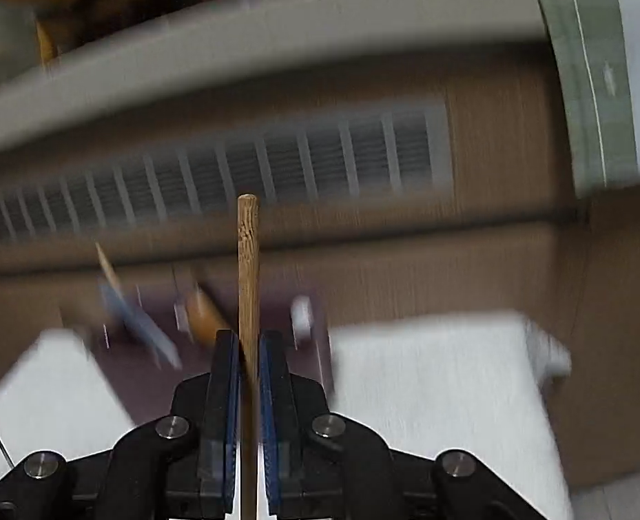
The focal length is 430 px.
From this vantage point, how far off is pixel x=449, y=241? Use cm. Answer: About 39.5 centimetres
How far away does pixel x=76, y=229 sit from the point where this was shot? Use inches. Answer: About 16.5 inches
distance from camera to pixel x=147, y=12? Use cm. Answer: About 52.8 centimetres
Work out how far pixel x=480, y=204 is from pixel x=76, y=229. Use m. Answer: About 0.425 metres
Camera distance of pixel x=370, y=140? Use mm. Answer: About 354 millimetres
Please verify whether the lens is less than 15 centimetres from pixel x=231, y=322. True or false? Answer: False
